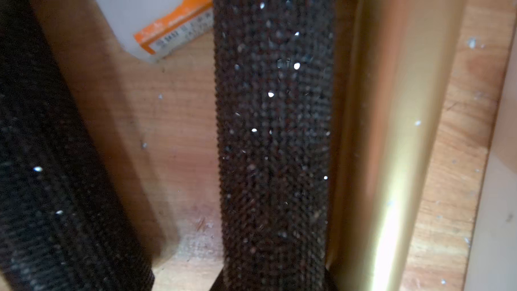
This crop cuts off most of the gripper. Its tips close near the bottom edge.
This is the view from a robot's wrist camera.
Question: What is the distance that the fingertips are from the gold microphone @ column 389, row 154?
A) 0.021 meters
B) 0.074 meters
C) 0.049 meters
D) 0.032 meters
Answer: B

